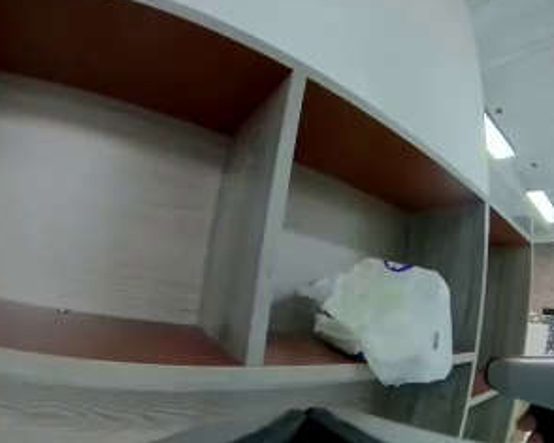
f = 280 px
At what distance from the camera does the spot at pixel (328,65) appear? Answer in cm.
Estimated at 40.9 centimetres.
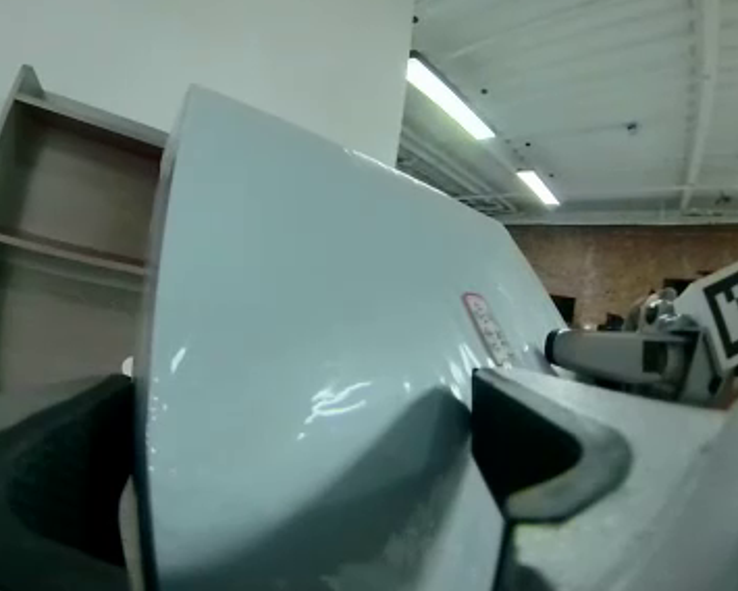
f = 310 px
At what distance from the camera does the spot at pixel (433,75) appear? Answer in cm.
Estimated at 169.2 centimetres.
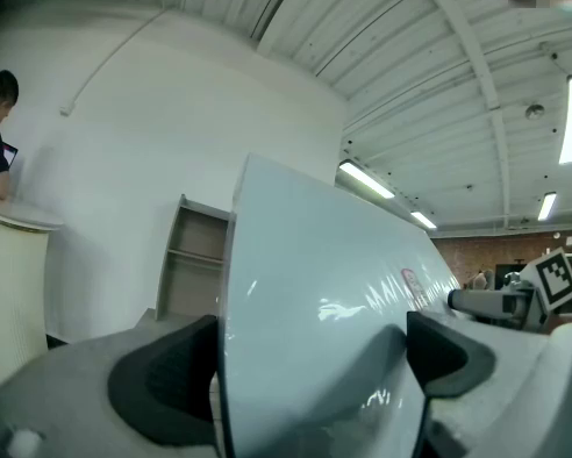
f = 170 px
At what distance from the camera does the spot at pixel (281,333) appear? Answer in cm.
Estimated at 6.3 centimetres.
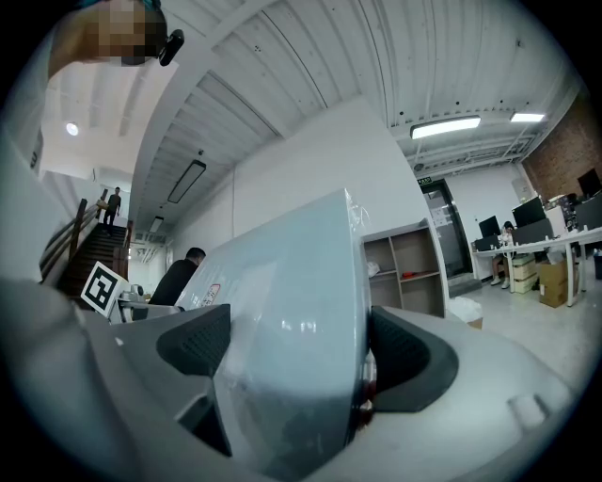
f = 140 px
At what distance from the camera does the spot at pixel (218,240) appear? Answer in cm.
Estimated at 196.0 centimetres.
